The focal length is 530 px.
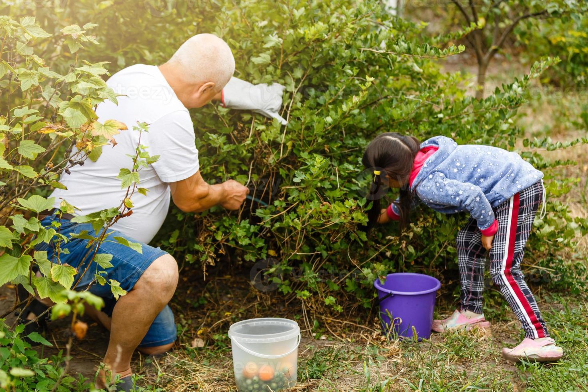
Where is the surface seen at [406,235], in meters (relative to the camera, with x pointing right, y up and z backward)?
(0.62, -0.21, -2.90)

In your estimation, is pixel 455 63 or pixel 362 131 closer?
pixel 362 131

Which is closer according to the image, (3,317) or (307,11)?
(3,317)

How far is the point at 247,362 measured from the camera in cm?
228

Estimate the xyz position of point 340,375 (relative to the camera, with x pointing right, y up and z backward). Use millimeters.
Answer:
(210, -815, -2416)

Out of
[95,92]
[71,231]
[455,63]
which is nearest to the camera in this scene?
[95,92]

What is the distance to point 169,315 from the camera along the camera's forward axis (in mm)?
2691

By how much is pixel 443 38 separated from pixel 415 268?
1479 millimetres

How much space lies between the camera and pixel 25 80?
1.97 meters

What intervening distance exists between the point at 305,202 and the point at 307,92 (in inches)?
25.8

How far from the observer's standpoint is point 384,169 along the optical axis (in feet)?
8.38

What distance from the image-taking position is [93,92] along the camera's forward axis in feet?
6.40

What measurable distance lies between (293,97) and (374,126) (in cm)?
49

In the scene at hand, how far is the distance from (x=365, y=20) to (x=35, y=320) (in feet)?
7.37

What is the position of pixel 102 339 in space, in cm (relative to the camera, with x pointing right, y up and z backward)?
(-104, -77, -287)

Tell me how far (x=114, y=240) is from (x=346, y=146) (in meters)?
1.32

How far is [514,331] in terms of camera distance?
2.76m

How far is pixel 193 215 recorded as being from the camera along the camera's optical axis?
9.51ft

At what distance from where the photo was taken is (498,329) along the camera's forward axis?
2.80m

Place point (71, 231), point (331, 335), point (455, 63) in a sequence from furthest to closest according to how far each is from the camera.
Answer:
point (455, 63)
point (331, 335)
point (71, 231)

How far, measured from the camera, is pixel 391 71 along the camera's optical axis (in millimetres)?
3104

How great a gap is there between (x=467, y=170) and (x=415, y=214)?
0.51 m

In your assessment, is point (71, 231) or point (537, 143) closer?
point (71, 231)
